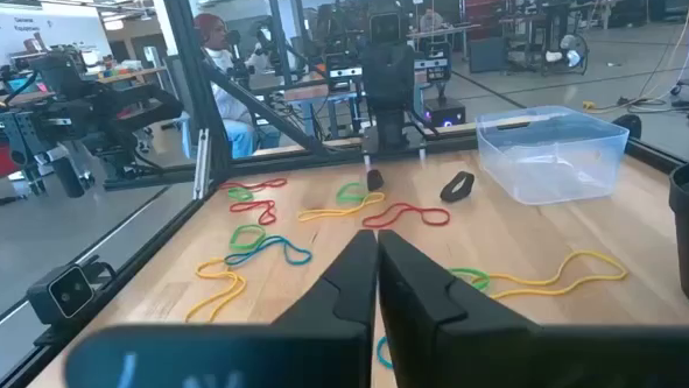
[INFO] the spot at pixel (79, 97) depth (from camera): 68.7 cm
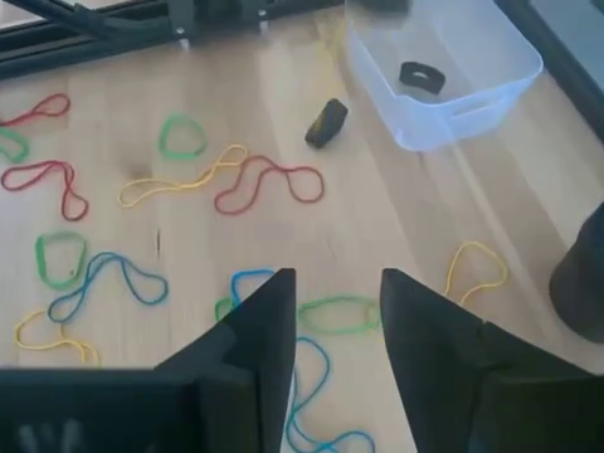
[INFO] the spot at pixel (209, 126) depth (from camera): 47.1 cm
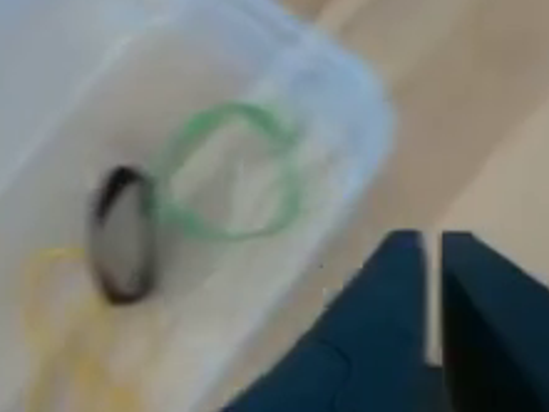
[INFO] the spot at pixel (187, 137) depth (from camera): 33.5 cm
